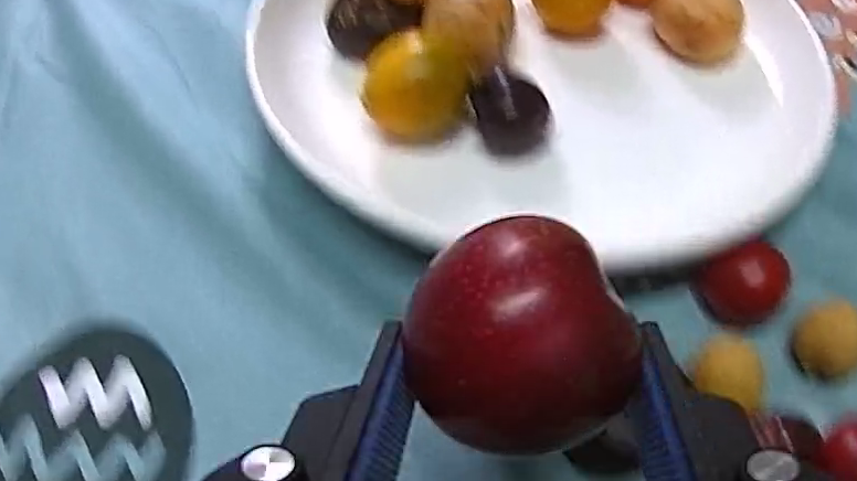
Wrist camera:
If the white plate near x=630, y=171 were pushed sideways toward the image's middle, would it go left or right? left
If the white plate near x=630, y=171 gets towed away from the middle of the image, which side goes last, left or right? left
